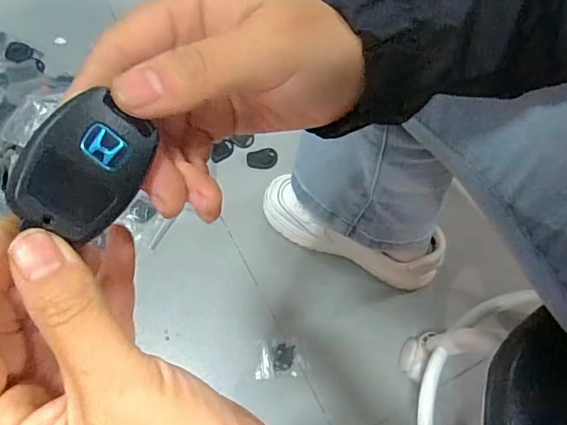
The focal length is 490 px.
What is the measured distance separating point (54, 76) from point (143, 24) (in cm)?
67.0

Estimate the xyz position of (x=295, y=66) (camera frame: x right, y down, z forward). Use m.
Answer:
(0.004, -0.049, 0.166)

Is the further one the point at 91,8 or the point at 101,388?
the point at 91,8

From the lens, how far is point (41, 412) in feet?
0.41

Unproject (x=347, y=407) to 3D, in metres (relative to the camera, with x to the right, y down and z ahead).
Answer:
(0.080, 0.249, 0.629)

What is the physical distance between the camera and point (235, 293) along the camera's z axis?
2.147 ft

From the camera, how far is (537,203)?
0.35 meters

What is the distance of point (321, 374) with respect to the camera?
64.0 cm

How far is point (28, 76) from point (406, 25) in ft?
2.25

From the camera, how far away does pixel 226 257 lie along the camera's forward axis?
667 mm

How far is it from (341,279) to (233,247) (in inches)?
6.18

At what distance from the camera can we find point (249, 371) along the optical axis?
0.63 meters

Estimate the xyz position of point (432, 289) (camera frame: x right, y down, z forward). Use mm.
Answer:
(206, 108, 694)

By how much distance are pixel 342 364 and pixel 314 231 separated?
0.18 m

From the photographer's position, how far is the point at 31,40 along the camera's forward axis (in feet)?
2.46

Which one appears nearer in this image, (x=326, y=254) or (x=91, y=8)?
(x=326, y=254)

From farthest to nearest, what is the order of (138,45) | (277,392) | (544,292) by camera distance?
(277,392) > (544,292) > (138,45)

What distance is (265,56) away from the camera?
0.518ft

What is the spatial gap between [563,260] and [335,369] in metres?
0.35

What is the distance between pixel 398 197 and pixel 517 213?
0.13 metres

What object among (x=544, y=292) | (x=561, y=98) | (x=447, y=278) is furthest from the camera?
(x=447, y=278)

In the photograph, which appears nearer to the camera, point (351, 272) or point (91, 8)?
point (351, 272)

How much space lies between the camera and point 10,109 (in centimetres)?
67.0
